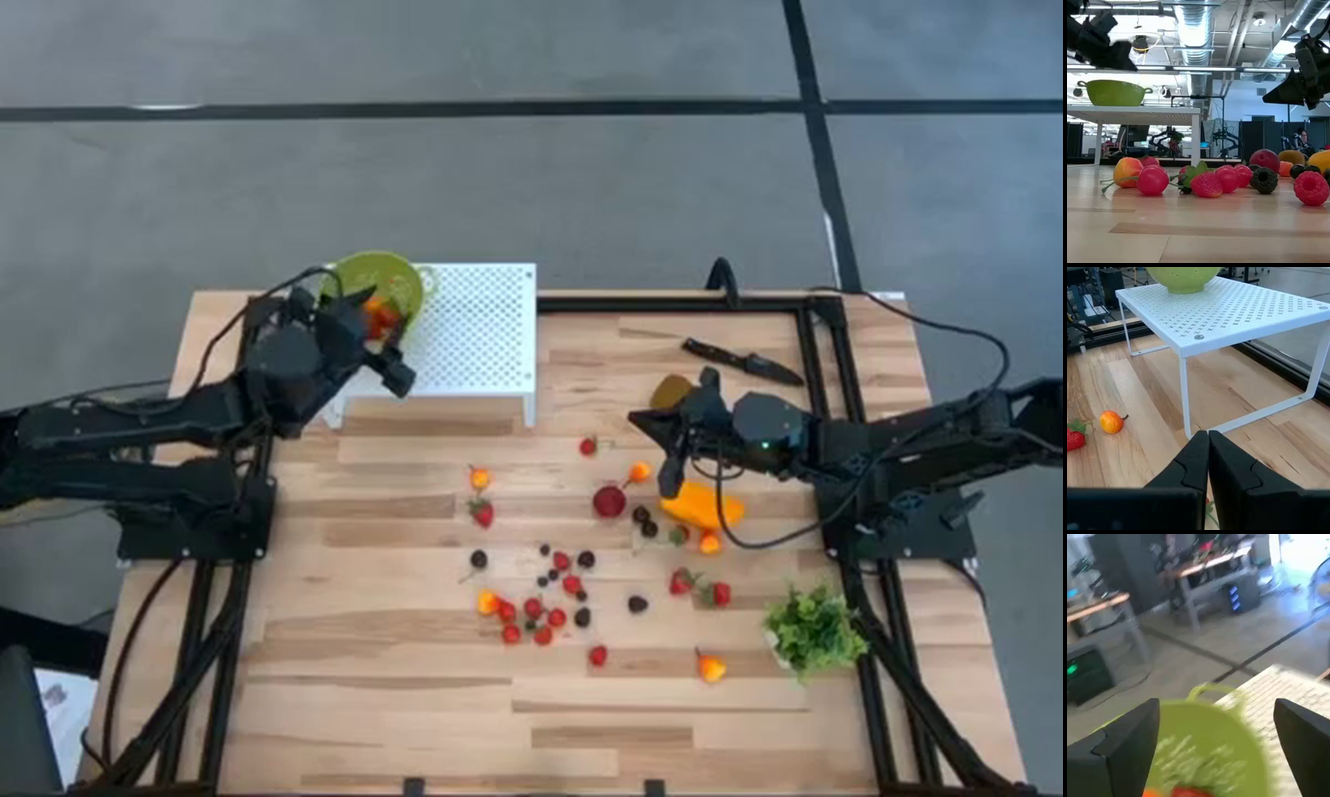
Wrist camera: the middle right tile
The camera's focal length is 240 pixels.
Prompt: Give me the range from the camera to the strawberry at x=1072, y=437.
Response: 11.6in

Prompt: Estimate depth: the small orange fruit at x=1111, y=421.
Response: 12.6in

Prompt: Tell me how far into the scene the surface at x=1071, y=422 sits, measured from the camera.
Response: 13.8in

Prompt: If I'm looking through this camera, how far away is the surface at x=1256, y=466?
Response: 2.8in

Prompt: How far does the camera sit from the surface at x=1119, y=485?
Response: 10.3in

